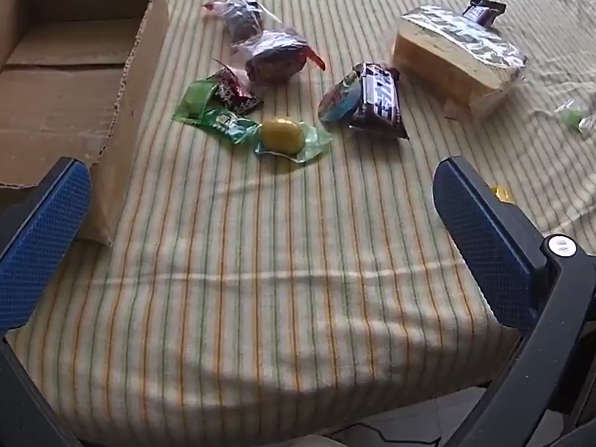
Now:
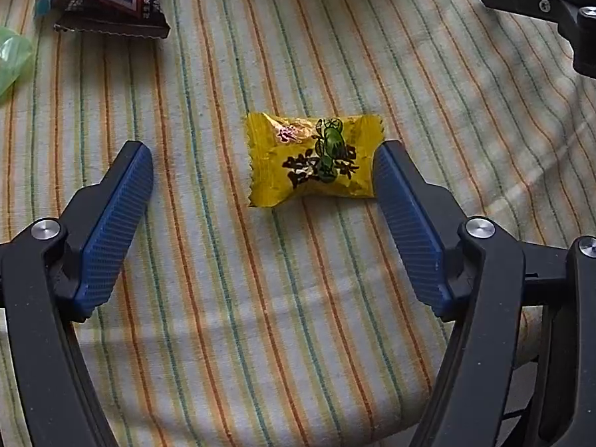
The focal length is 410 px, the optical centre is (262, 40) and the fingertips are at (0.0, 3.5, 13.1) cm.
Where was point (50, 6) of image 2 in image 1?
[343, 116]
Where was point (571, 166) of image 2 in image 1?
out of view
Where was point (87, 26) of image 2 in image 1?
[364, 129]
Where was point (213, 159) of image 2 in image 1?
[431, 199]
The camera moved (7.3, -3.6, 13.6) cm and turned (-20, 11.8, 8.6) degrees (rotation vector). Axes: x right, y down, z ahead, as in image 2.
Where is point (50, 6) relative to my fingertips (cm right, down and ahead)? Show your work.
In image 1: (343, 116)
Lens distortion: too large to triangulate
Depth ≈ 13.2 cm
Right of the camera ≈ -7.5 cm
Down from the camera ≈ -1.2 cm
Offset = (right, down, depth) - fingertips = (-7.5, -1.2, 13.2) - (0.0, 3.5, 13.1) = (-7.5, -4.7, 0.1) cm
Would closing now pinch that exact spot? no
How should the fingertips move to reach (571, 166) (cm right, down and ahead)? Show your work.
In image 1: out of view, so can't triangulate
Depth ≈ 11.2 cm
Right of the camera ≈ 11.2 cm
Down from the camera ≈ 4.6 cm
Offset = (right, down, depth) - fingertips = (11.2, 4.6, 11.2) - (0.0, 3.5, 13.1) = (11.2, 1.1, -1.9) cm
Would closing now pinch that exact spot? no
